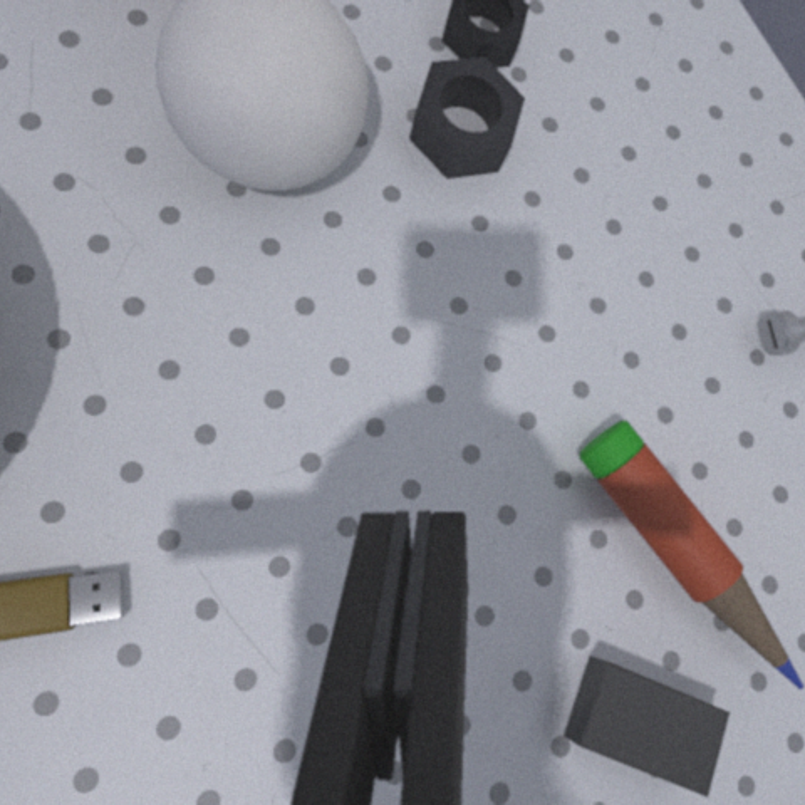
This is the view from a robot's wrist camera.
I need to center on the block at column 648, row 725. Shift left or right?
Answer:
The answer is right.
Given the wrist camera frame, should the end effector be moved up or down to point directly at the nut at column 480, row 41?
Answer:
Shift up.
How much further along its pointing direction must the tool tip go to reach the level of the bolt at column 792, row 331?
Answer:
15.1 centimetres from the fingertips.
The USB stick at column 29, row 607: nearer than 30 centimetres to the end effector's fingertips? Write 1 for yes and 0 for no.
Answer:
1
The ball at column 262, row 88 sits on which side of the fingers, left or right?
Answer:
My answer: left.
